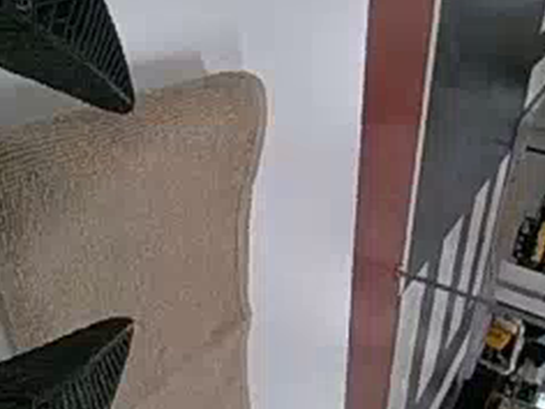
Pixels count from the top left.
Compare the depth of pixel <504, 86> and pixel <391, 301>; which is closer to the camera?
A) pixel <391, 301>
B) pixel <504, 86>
A)
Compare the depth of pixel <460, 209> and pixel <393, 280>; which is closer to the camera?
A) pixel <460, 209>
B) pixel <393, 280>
B)
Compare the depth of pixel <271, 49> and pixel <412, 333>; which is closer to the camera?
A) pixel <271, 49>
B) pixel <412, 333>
A)
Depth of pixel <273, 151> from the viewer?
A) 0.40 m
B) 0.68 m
A)
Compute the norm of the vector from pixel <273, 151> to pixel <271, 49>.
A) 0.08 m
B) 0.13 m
A)
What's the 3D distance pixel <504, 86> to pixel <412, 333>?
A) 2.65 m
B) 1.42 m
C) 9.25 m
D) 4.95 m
A)
